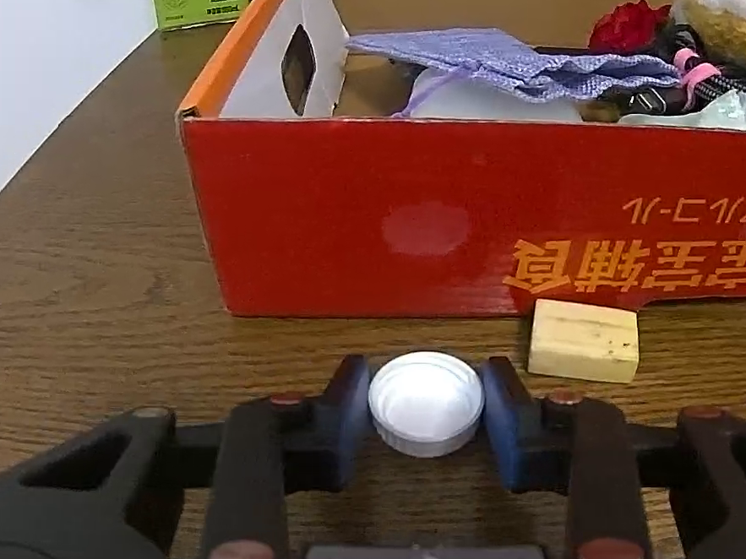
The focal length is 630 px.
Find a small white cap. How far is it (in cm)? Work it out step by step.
Position in the image: (427, 402)
Opposite edges: (426, 351), (426, 458)
Apparent size = 458 − 351 = 107 px
Actual size ≈ 2.5 cm
Depth = focal length × actual size ÷ apparent size = 630 × 2.5 ÷ 107 = 14.7 cm
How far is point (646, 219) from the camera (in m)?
0.171
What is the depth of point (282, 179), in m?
0.161
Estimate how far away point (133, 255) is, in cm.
22.4
